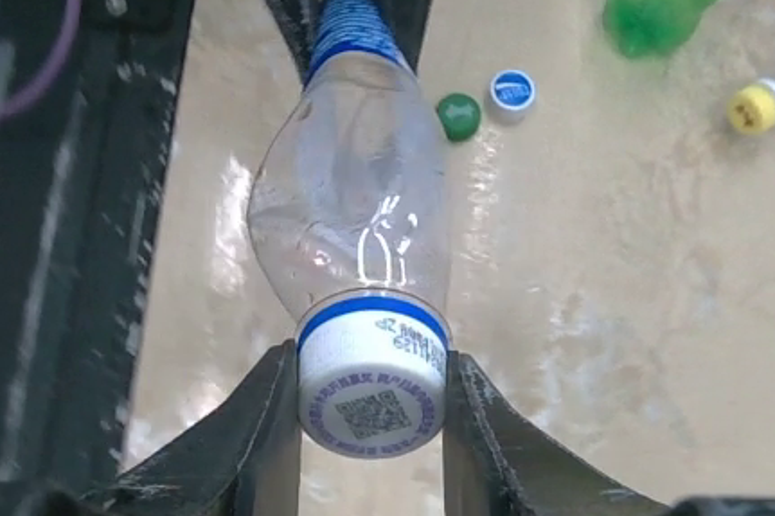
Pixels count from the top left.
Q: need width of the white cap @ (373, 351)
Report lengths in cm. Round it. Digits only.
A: 3
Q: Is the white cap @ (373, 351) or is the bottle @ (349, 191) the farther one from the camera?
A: bottle
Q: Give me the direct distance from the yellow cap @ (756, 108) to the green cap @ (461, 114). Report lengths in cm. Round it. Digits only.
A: 18
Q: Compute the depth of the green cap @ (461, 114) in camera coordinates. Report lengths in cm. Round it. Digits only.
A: 45
